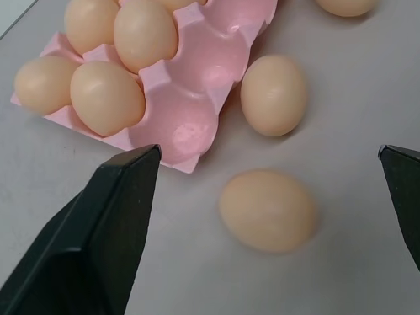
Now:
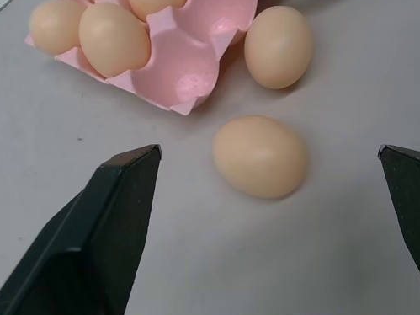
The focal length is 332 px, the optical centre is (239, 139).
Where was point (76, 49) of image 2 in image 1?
[67, 108]
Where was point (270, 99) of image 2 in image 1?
[269, 146]
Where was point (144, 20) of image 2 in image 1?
[135, 73]
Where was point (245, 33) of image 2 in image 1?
[239, 83]
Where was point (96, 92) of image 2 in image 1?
[88, 147]
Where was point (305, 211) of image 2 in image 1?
[317, 262]
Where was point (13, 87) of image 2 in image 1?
out of view
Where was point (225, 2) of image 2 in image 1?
[216, 50]
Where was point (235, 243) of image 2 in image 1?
[249, 301]
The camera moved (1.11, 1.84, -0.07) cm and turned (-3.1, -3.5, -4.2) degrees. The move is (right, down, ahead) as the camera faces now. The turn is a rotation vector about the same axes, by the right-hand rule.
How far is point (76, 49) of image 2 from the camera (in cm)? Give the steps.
Match in image 1: (67, 108)
Lens distortion: small
With the camera's turn undone = (67, 108) rotated by (3.1, 3.5, 4.2) degrees = (94, 79)
Parallax in y = 79 − 49 = 30 px
Pixels from centre = 79 − 139 = -60 px
Depth = (focal length × move down − pixels from centre × move ahead) / parallax = (332 × 1.84 − (-60) × (-0.07)) / 30 = (610.88 − 4.2) / 30 = 606.68 / 30 = 20.2 cm
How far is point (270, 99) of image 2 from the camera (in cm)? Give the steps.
Match in image 1: (269, 146)
Lens distortion: small
With the camera's turn undone = (269, 146) rotated by (3.1, 3.5, 4.2) degrees = (290, 131)
Parallax in y = 131 − 99 = 32 px
Pixels from centre = 131 − 139 = -8 px
Depth = (focal length × move down − pixels from centre × move ahead) / parallax = (332 × 1.84 − (-8) × (-0.07)) / 32 = (610.88 − 0.56) / 32 = 610.32 / 32 = 19.1 cm
